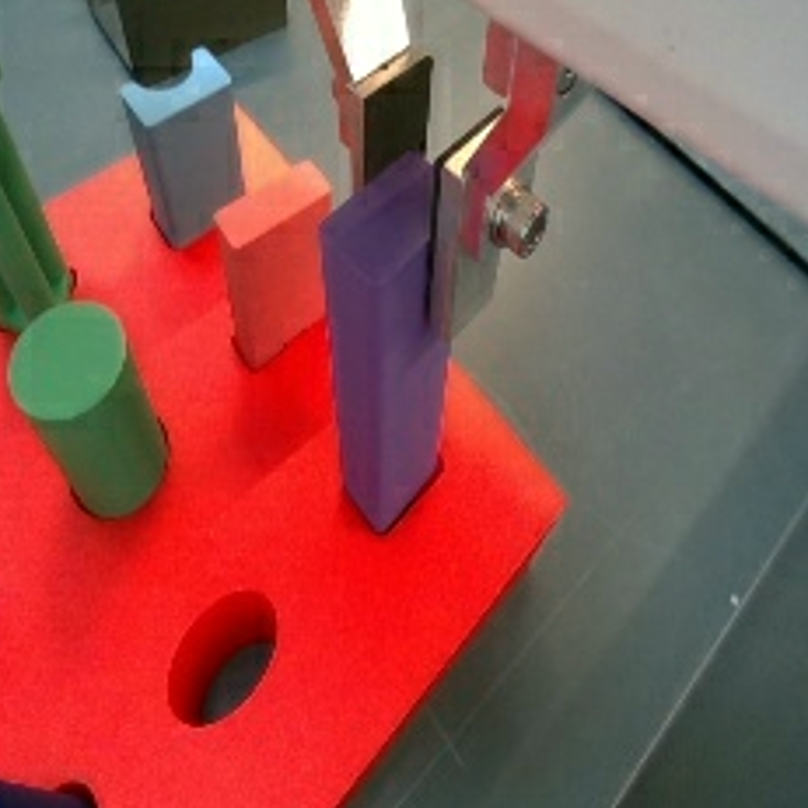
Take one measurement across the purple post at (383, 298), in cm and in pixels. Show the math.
Real size ≈ 9.5 cm
Opposite edges: (374, 179), (401, 514)
Size in pixels = √((401 − 374)² + (514 − 179)²) = 336 px
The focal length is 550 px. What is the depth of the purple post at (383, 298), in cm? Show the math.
Depth = focal length × real size ÷ size in pixels = 550 × 9.5 ÷ 336 = 15.6 cm
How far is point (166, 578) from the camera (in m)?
0.183
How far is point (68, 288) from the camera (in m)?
0.227
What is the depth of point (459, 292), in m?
0.129
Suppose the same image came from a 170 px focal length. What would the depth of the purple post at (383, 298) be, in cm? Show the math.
Depth = focal length × real size ÷ size in pixels = 170 × 9.5 ÷ 336 = 4.8 cm
